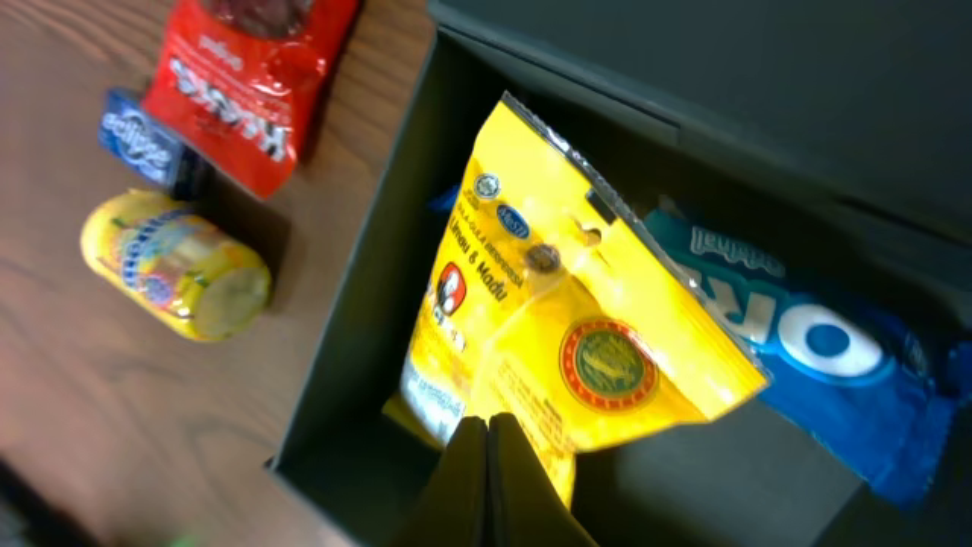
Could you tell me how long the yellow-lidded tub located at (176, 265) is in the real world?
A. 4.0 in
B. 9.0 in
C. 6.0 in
A. 4.0 in
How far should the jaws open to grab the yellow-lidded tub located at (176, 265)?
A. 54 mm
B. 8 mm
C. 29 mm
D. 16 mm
A. 54 mm
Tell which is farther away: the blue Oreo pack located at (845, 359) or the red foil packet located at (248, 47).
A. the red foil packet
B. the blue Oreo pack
A. the red foil packet
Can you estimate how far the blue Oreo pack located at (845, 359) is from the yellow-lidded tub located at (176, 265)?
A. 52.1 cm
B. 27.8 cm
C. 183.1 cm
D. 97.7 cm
B. 27.8 cm
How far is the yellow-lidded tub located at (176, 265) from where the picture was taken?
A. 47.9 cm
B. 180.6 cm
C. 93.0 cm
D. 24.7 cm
D. 24.7 cm
